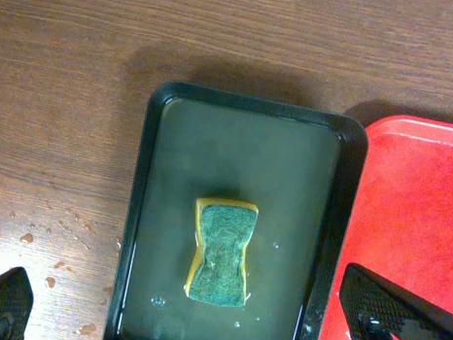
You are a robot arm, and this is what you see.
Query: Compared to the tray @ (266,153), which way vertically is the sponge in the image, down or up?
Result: down
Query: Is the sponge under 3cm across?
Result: no
